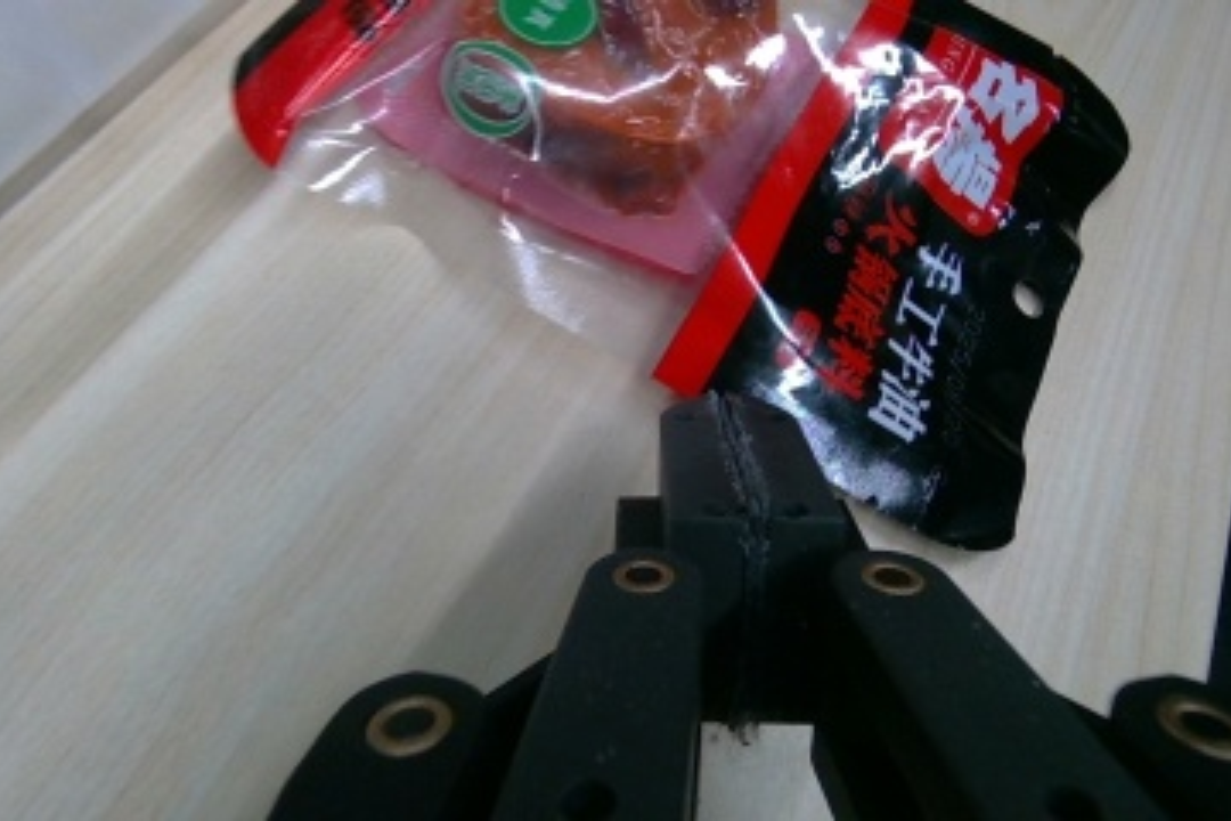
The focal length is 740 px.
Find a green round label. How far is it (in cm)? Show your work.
Pixel: (487, 76)
Endpoints: (442, 90), (535, 90)
Size in pixels = 535 - 442 = 93 px
Physical size ≈ 1.8 cm
Distance from the camera = focal length * physical size / size in pixels = 740 * 1.8 / 93 = 14.3 cm
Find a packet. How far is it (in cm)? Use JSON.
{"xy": [839, 162], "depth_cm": 13.9}
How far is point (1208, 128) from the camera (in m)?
0.187
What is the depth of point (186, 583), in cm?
10.8
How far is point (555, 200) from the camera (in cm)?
13.8
